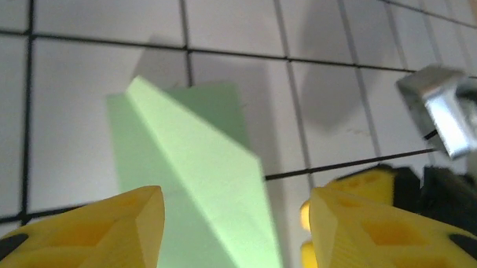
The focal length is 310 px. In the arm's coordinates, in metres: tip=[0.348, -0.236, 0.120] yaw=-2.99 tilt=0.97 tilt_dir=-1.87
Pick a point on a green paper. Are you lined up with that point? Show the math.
Green paper: pixel (219, 226)
Spot straight below the gripper: (133, 205)
Error right in the picture ≈ 0.059 m
Error up in the picture ≈ -0.012 m
Picture right, in the arm's axes = (cos(yaw), sin(yaw)) = (cos(-2.99), sin(-2.99)) = (-0.989, -0.151)
Picture up, in the arm's axes = (-sin(yaw), cos(yaw)) = (0.151, -0.989)
Move = error right * picture right + error up * picture up = 0.059 * (-0.989, -0.151) + (-0.012) * (0.151, -0.989) = (-0.060, 0.003) m
Target = tip + move = (0.348, -0.236) + (-0.060, 0.003) = (0.288, -0.233) m
Distance to move = sqrt((-0.060)^2 + 0.003^2) = 0.060 m
Lined up (within 0.02 m)? 0.060 >= 0.02, so no
